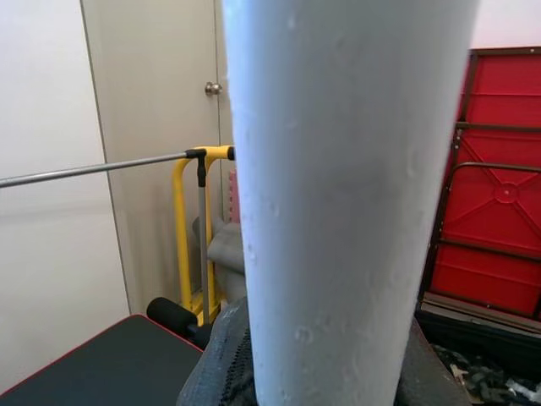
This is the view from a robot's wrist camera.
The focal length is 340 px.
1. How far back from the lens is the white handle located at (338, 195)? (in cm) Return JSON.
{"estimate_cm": 4.5}
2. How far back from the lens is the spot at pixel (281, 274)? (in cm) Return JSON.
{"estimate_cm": 5.2}
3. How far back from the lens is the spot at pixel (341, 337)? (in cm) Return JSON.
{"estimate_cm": 5.4}
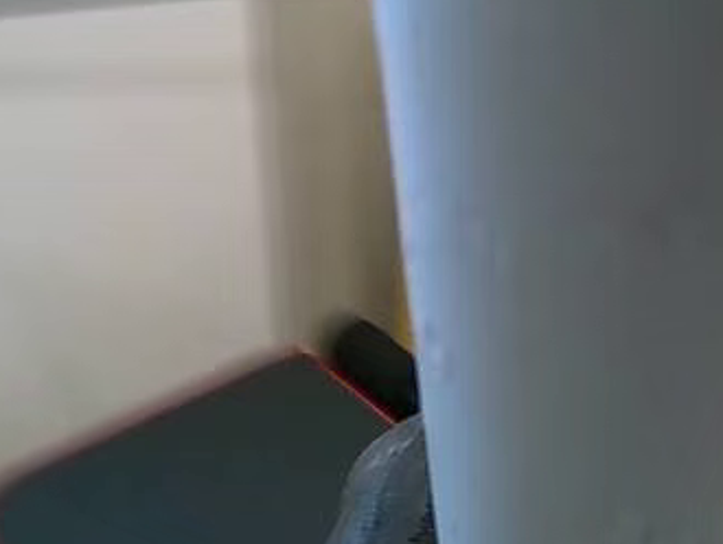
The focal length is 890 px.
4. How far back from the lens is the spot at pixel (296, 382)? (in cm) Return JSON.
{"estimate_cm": 80.4}
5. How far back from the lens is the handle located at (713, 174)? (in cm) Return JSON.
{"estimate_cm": 4.3}
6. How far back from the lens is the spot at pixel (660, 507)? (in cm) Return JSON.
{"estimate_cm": 5.3}
